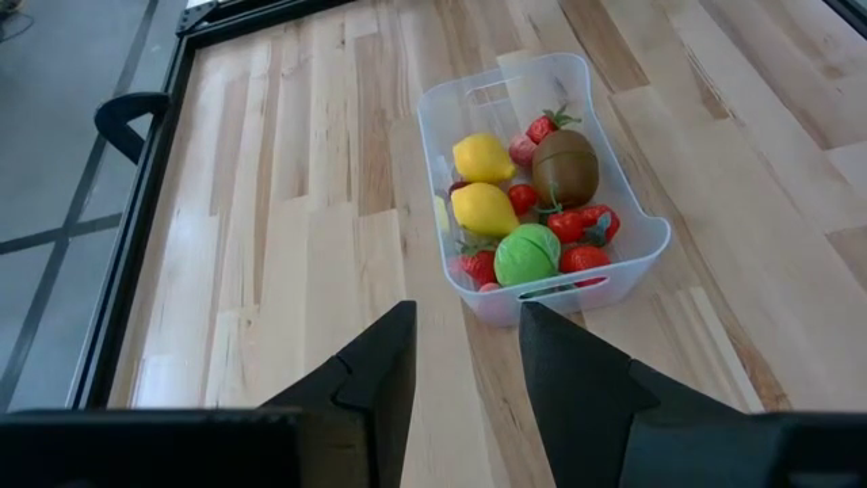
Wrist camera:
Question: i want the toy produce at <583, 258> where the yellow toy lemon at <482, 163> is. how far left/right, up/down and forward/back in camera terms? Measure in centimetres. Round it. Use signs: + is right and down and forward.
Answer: (-6, -8, +6)

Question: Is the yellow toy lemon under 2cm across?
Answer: no

